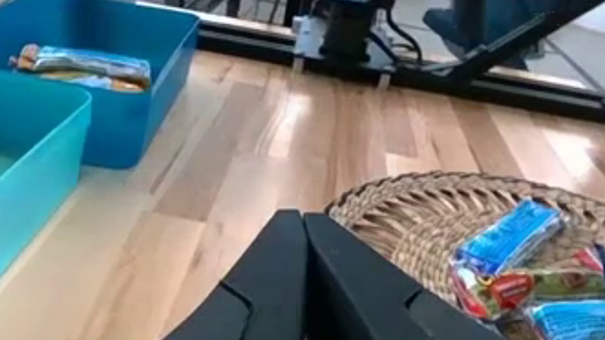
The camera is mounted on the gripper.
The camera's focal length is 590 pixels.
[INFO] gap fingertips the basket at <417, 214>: 36 centimetres
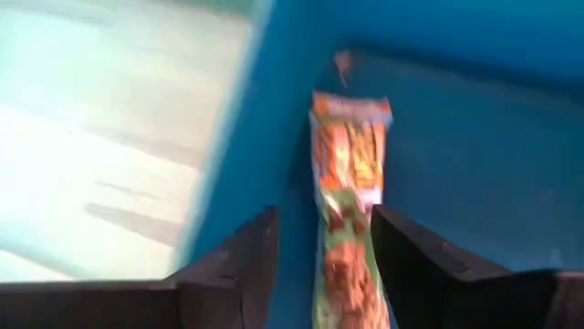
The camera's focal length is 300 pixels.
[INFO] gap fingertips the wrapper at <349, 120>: 5 centimetres
